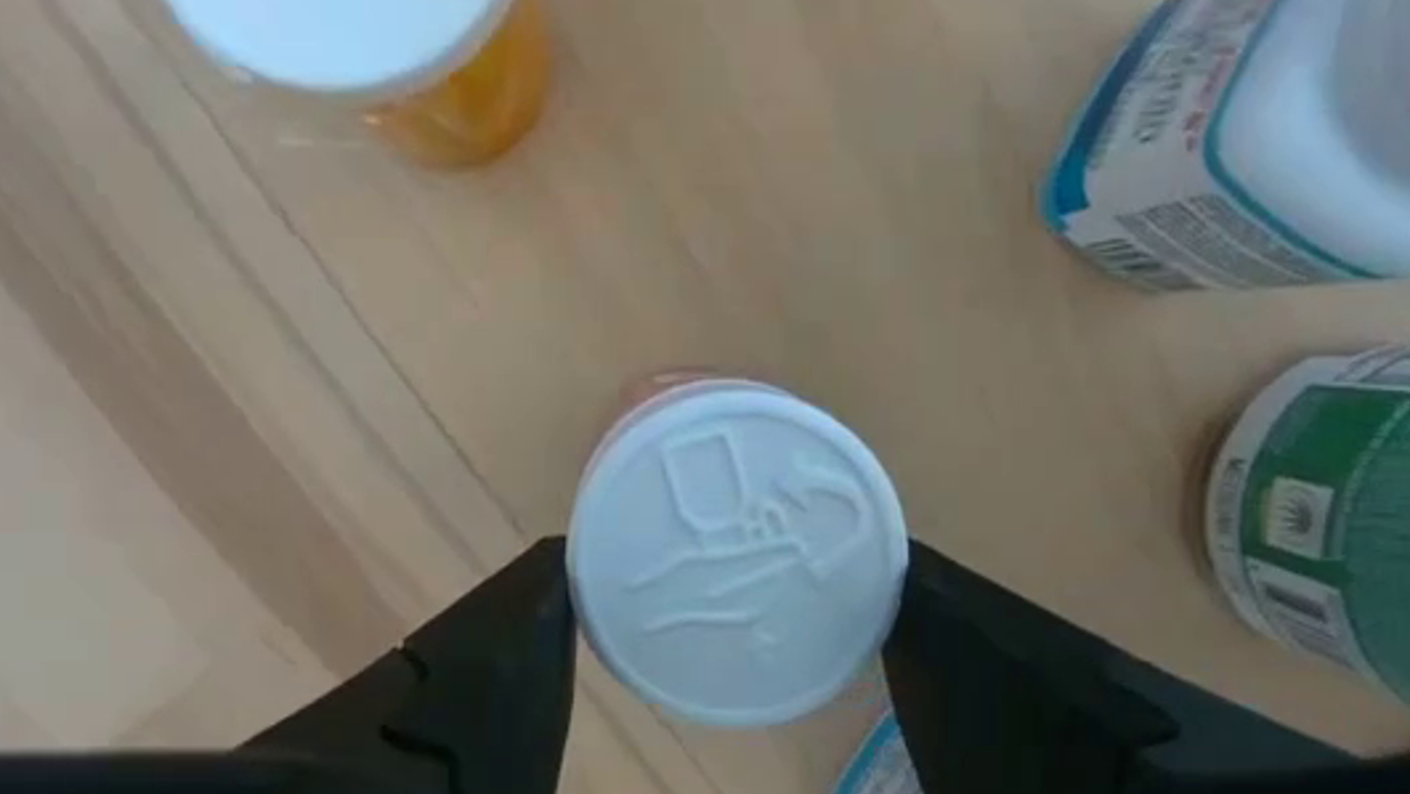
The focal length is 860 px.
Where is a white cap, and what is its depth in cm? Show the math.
Pixel: (736, 590)
Edge pixels: (583, 479), (889, 632)
Size in the image = sqrt((889 - 583)**2 + (632 - 479)**2) = 342 px
True size ~ 3.8 cm
Depth = focal length * true size / size in the image = 860 * 3.8 / 342 = 9.6 cm
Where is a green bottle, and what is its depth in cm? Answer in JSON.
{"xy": [1379, 537], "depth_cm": 12.8}
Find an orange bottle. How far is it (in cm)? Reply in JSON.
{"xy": [373, 35], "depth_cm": 10.0}
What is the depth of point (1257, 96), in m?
0.110
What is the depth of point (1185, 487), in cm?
17.6
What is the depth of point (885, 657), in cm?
10.1
